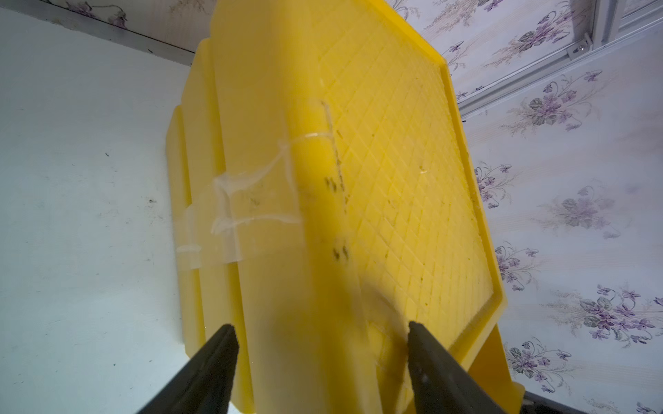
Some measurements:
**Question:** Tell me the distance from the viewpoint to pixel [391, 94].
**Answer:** Roughly 14.3 cm

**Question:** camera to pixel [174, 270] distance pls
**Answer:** Roughly 23.2 cm

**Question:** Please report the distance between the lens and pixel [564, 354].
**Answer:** Roughly 56.5 cm

